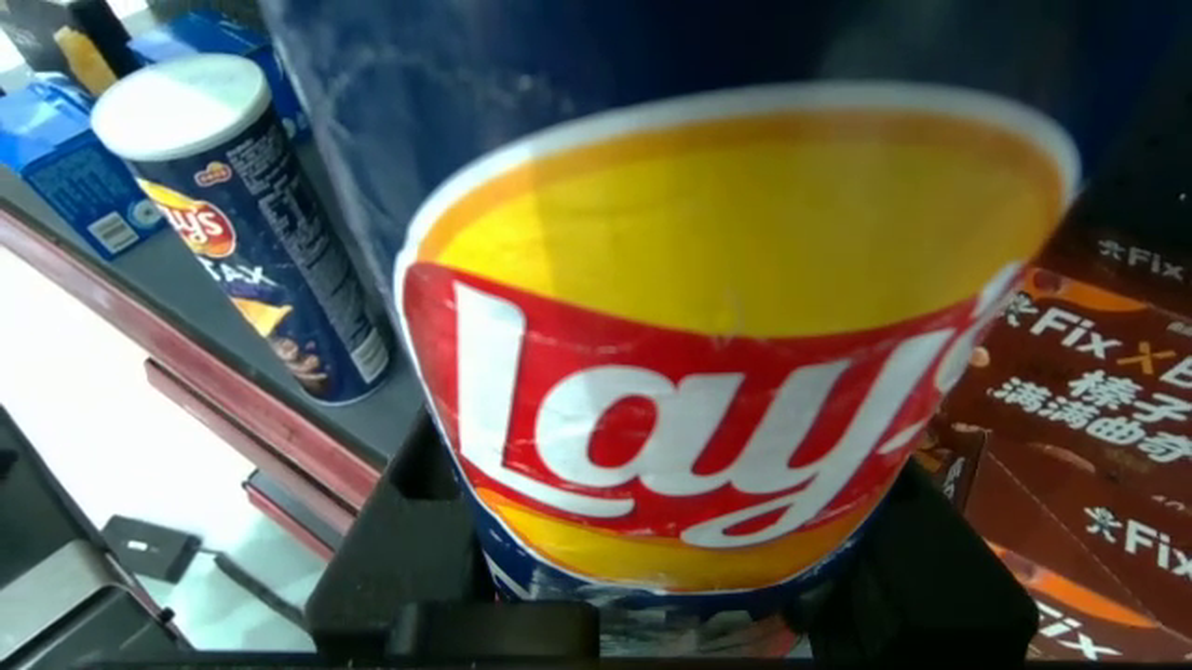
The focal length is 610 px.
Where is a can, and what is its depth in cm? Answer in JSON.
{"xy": [183, 118], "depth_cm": 25.8}
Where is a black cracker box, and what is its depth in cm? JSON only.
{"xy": [67, 34], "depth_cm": 52.5}
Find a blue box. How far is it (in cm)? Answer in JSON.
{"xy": [200, 34], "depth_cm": 52.8}
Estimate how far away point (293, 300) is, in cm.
33.4
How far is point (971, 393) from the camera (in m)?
0.292
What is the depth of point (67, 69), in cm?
55.5
